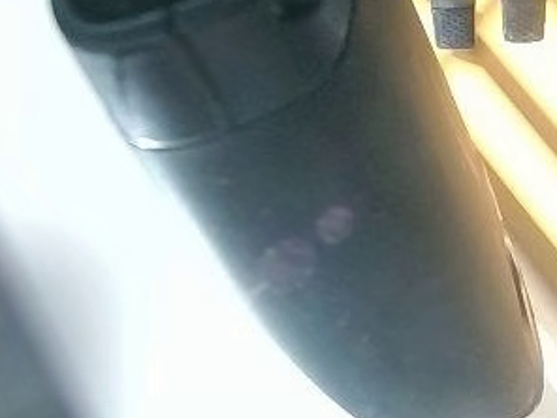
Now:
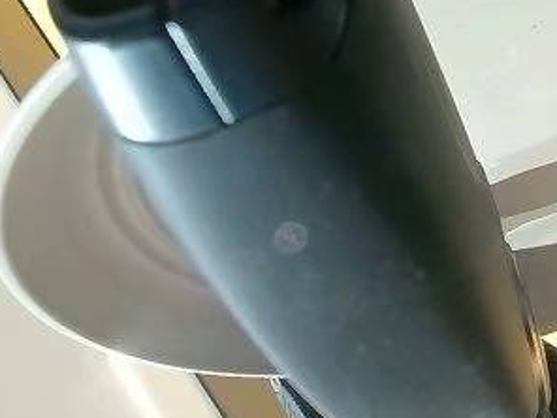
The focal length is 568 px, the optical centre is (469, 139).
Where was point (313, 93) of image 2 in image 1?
on the gripper
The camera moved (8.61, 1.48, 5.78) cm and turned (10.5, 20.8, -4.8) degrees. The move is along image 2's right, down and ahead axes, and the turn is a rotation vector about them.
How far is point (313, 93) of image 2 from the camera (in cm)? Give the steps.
Same point in image 1: it moves with the camera, so can't triangulate
Depth by eye ≈ 5.4 cm
